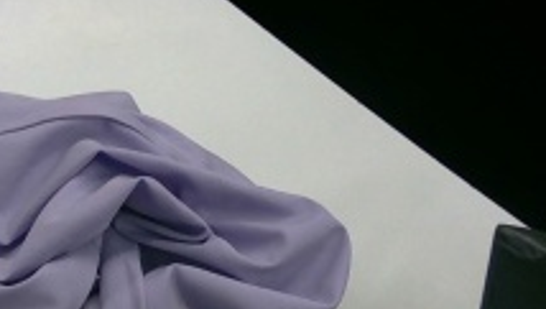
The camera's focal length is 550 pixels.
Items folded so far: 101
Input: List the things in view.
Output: purple cloth, white surface, dark gripper part
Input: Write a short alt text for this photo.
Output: A crumpled purple cloth lies on a white surface against a black background.
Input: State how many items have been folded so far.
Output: 101 items
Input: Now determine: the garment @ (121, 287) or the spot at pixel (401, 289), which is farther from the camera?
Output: spot at pixel (401, 289)
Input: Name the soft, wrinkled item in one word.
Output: cloth
